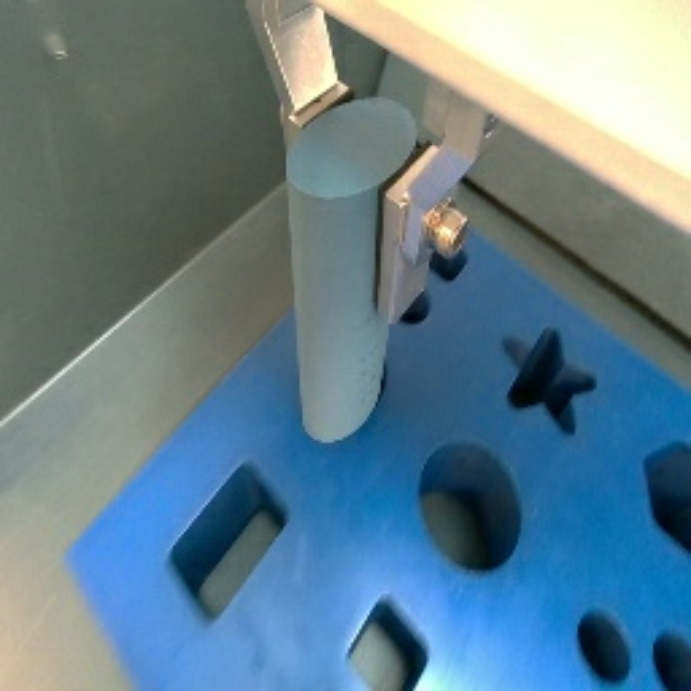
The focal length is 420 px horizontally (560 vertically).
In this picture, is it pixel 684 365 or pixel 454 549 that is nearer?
pixel 454 549

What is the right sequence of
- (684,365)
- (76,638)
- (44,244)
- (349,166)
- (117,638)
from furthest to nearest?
(684,365), (44,244), (76,638), (117,638), (349,166)

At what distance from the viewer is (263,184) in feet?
1.07

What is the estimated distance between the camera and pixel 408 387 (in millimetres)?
200

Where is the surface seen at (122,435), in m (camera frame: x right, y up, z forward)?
(-0.123, -0.039, 0.240)

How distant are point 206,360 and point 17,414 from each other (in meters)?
0.11

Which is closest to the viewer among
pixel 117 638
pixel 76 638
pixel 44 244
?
pixel 117 638

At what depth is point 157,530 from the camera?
0.554 feet

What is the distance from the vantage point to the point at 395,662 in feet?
0.63

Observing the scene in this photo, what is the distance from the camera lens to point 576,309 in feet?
0.73

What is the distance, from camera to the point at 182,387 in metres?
0.26

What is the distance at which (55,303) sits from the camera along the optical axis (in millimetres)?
245

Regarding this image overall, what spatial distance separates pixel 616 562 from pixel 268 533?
6.08 inches

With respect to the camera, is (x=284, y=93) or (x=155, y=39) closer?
(x=284, y=93)

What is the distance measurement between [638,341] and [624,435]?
0.371ft

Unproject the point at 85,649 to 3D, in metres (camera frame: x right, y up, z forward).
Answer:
(-0.117, -0.106, 0.194)

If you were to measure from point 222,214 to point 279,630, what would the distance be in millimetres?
224

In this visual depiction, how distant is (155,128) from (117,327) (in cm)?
9.8

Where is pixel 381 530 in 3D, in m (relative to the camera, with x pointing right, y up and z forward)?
(0.018, -0.056, 0.171)

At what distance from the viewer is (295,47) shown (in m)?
0.12

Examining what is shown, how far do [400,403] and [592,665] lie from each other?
11.0cm

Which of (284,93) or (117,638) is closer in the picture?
(284,93)

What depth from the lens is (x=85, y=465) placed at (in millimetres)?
232
